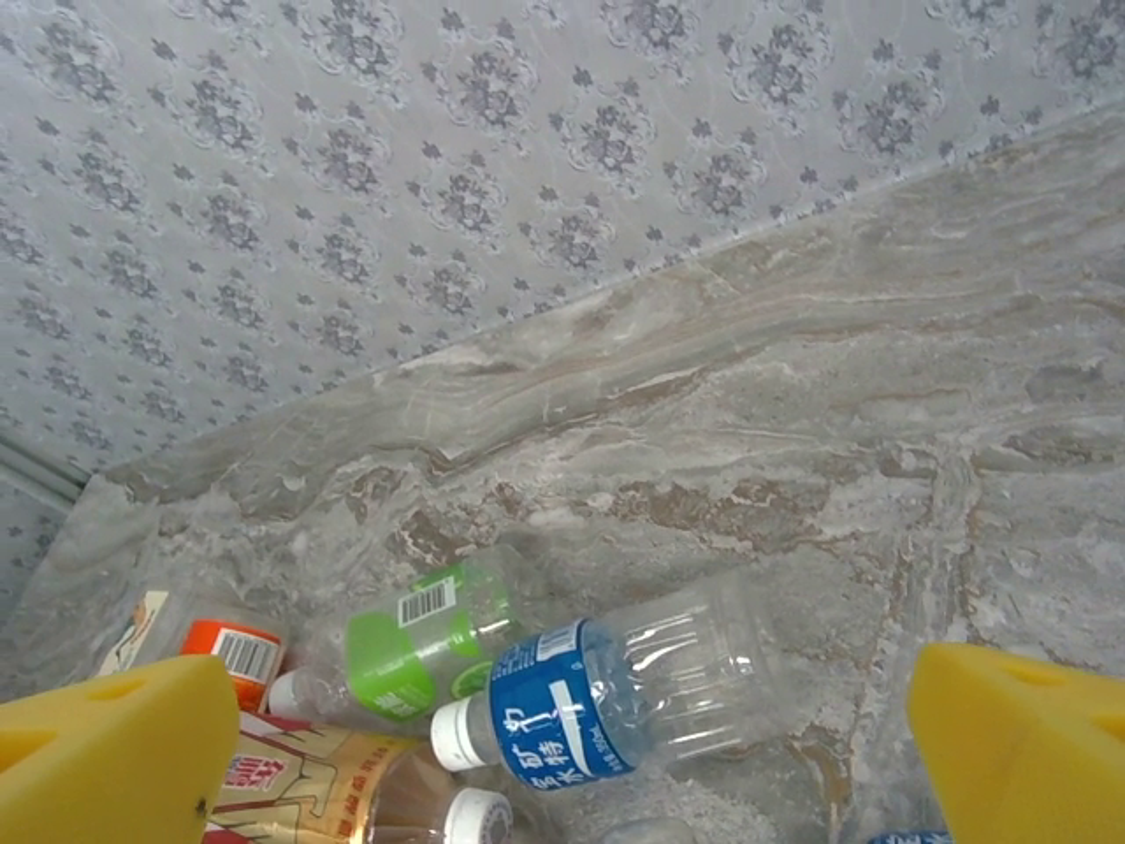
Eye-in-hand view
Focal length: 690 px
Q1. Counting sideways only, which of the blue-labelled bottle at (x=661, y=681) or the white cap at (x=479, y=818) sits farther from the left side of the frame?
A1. The blue-labelled bottle.

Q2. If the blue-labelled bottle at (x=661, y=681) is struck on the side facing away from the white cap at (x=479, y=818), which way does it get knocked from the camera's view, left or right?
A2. Left.

